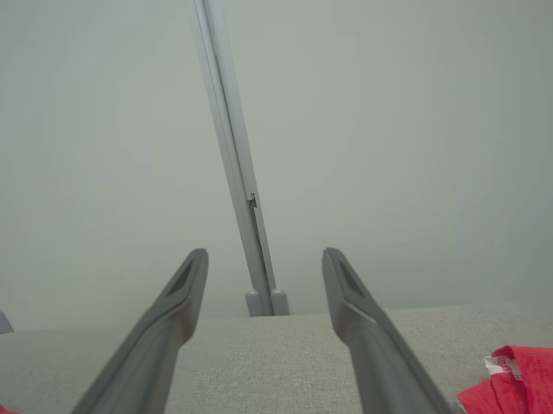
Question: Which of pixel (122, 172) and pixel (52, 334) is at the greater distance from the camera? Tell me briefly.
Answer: Of the two, pixel (122, 172) and pixel (52, 334), the farther is pixel (122, 172).

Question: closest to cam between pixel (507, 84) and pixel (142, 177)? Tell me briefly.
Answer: Between pixel (142, 177) and pixel (507, 84), the nearer to the camera turns out to be pixel (507, 84).

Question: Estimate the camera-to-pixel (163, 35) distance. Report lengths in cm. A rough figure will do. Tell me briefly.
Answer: Looking through the camera, pixel (163, 35) is about 62 centimetres away.

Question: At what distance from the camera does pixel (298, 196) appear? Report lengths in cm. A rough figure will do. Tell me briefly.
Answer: Measured from the camera, pixel (298, 196) is 65 centimetres away.

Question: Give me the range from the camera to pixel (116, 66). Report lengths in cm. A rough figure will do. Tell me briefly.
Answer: Looking through the camera, pixel (116, 66) is about 65 centimetres away.

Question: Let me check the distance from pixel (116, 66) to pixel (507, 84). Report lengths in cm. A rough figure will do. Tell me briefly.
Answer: A straight line from pixel (116, 66) to pixel (507, 84) would be 80 centimetres long.

